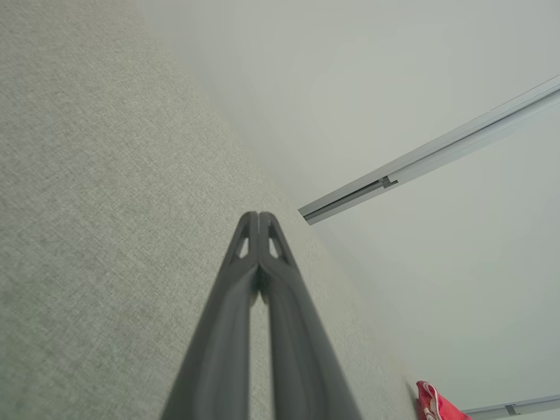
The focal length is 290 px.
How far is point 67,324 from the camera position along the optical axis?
0.420 ft

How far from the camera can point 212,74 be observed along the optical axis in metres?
0.65

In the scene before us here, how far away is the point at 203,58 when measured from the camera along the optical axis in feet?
2.07

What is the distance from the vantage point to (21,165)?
5.47 inches

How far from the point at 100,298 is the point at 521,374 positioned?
1.37 metres

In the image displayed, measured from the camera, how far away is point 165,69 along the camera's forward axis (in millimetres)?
320

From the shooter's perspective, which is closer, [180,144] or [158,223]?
[158,223]

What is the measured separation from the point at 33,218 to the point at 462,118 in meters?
0.75

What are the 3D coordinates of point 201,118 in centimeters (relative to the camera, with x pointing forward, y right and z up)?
(33.0, -9.3, 10.9)

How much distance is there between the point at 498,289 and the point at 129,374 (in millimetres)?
1002

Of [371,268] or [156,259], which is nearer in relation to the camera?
[156,259]

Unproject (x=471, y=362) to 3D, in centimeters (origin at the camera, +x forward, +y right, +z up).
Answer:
(100.4, 65.9, -52.6)

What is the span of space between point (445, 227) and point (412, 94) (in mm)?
362

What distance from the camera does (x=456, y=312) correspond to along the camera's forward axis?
905 mm

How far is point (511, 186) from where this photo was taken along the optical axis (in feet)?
2.27

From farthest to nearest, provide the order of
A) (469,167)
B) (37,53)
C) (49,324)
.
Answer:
(469,167) > (37,53) > (49,324)

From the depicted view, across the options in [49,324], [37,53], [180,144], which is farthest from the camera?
[180,144]

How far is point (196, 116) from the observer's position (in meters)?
0.32

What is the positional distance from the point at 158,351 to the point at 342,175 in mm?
641

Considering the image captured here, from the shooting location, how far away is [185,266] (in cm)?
20.0

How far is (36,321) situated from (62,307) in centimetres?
1.2

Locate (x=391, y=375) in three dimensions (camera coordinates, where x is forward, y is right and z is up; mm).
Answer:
(436, 166, -248)
